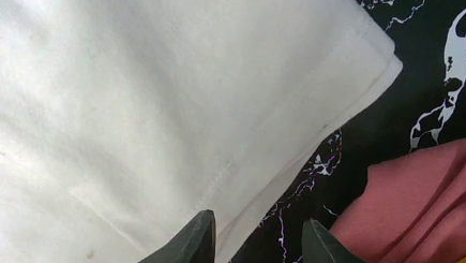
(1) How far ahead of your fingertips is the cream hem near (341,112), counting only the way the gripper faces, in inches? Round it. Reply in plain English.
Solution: For the fingertips to be even with the cream hem near (341,112), the arm must advance 2 inches.
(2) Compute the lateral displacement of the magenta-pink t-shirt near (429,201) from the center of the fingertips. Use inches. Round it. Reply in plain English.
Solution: Relative to the jaws, the side-to-side position of the magenta-pink t-shirt near (429,201) is 3 inches right.
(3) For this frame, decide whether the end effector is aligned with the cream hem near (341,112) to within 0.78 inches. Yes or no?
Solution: no
